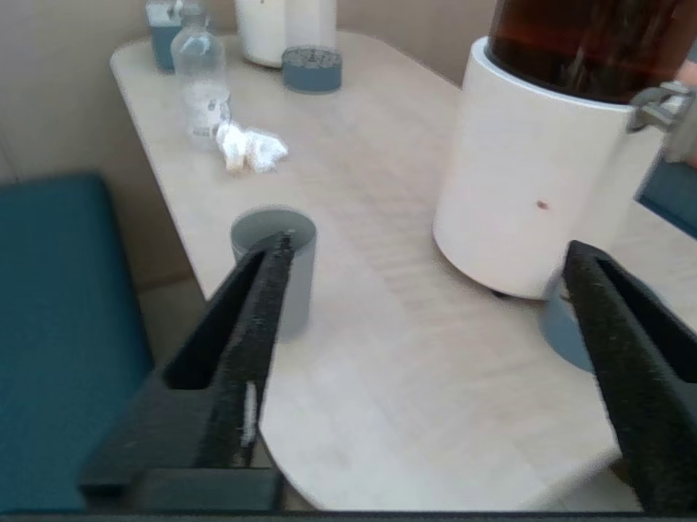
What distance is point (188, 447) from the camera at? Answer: 2.9 inches.
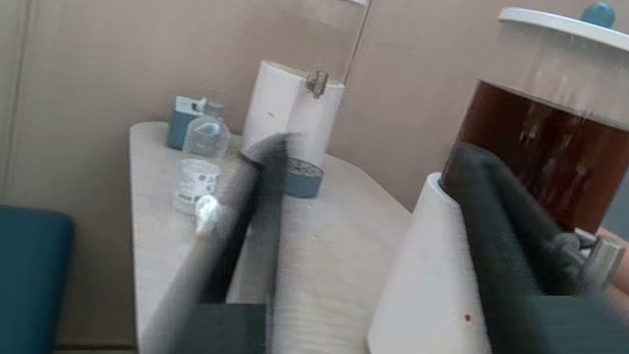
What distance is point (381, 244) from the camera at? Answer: 39.6 inches.
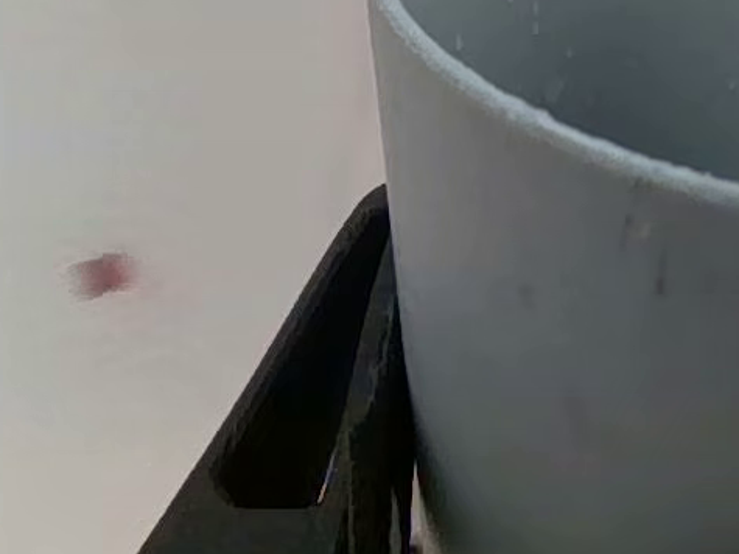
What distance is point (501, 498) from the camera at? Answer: 3.2 inches.
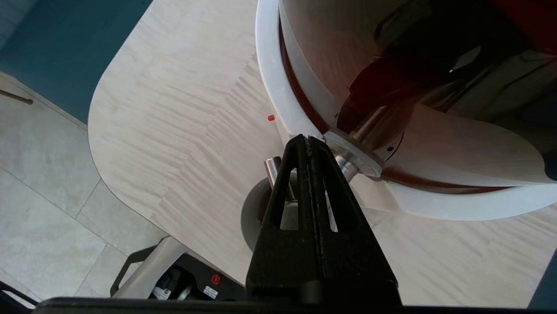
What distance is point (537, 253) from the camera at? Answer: 13.6 inches.
